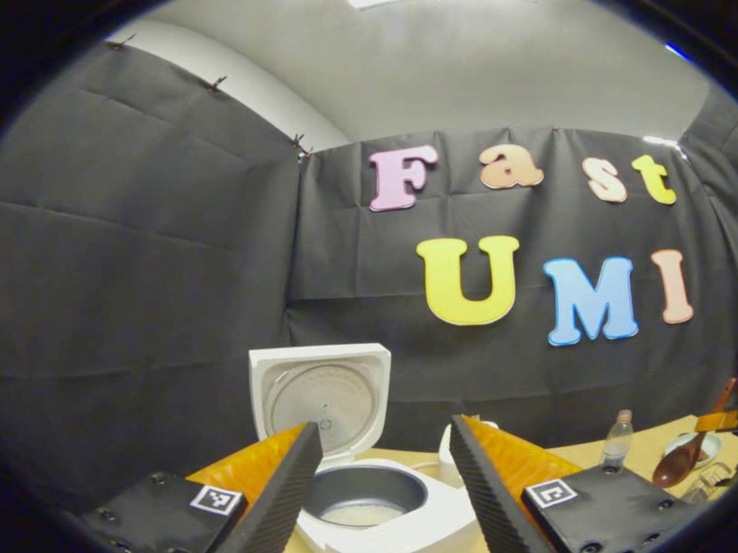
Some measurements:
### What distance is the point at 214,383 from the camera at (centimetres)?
74.8

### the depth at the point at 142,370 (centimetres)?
54.2

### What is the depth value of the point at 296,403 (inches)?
16.7

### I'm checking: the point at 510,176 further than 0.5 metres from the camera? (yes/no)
yes

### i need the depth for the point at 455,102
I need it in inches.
83.7

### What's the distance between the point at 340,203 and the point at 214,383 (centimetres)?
93.4

